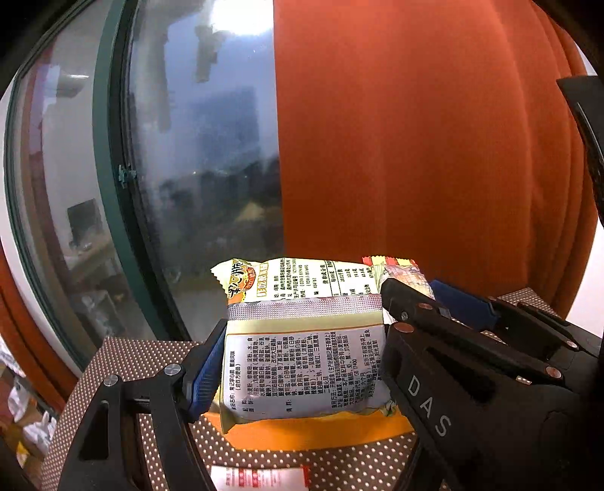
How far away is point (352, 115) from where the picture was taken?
33.9 centimetres

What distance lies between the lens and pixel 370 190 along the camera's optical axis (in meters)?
0.395

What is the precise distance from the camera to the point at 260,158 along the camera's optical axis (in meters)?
0.495

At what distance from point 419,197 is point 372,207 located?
100mm

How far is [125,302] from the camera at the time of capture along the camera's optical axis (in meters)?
0.584

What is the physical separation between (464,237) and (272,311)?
498 mm

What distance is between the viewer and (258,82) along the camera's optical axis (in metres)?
0.408

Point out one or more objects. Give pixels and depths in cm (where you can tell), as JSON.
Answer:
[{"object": "orange box", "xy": [317, 434], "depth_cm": 20.4}, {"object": "clear-wrapped snack", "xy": [400, 270]}, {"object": "pale yellow snack packet", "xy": [302, 366], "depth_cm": 8.9}]

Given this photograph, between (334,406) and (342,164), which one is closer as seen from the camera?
(334,406)

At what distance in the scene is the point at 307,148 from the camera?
0.368 m

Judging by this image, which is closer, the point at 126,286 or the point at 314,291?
the point at 314,291

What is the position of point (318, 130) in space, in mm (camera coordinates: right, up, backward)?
(25, 213, -354)

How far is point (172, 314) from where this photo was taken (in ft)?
2.098

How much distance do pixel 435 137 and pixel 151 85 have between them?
2.238 feet

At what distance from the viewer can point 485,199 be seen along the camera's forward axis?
1.292 feet

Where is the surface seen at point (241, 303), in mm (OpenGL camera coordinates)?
(-29, -22, -104)

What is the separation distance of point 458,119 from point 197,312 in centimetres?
86.4

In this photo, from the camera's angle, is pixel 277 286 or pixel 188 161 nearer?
pixel 277 286
